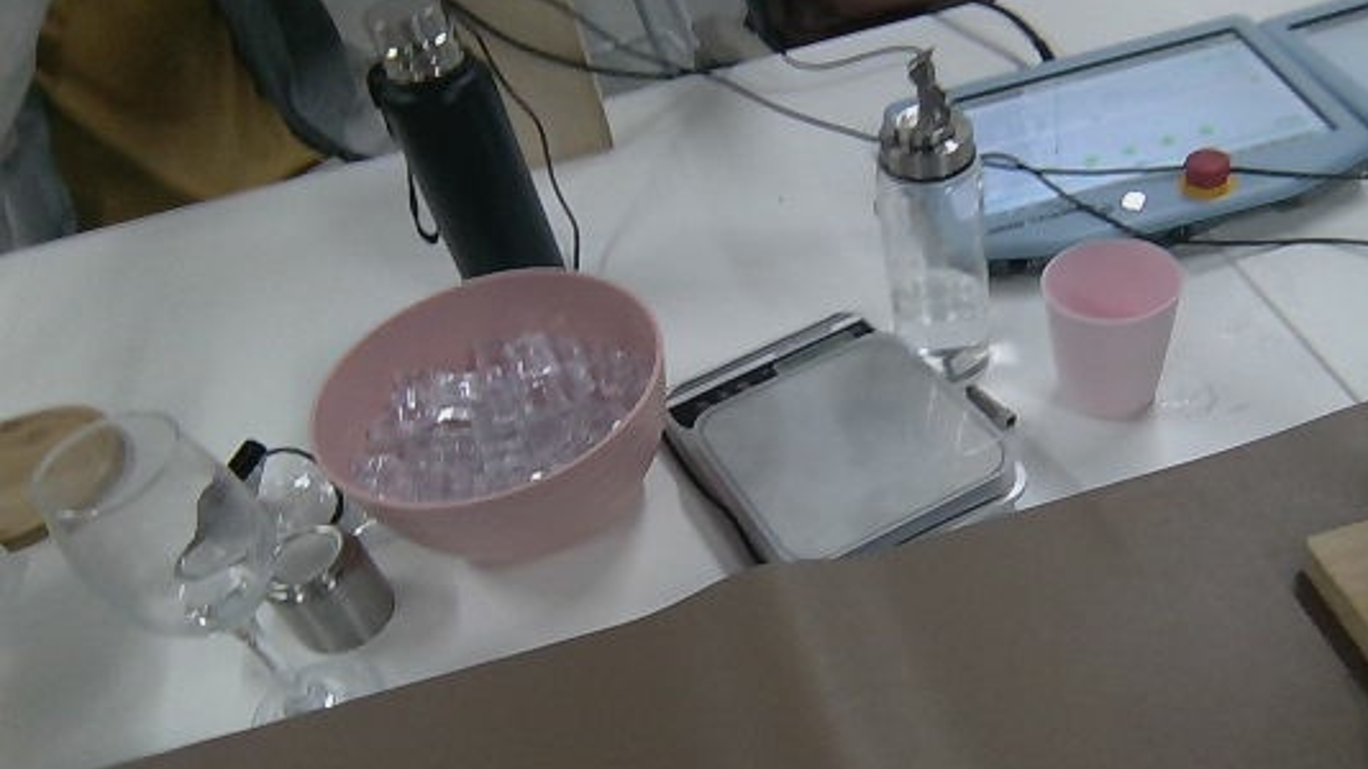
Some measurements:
Grasp planning: width of the cup at pixel (1113, 290)? Answer in a sentence. From the image, the width of the cup at pixel (1113, 290) is estimated at 6.3 cm.
Could you tell me how long the cup at pixel (1113, 290) is in the real world? Answer in a sentence. Physically, the cup at pixel (1113, 290) is about 10.0 cm in length.
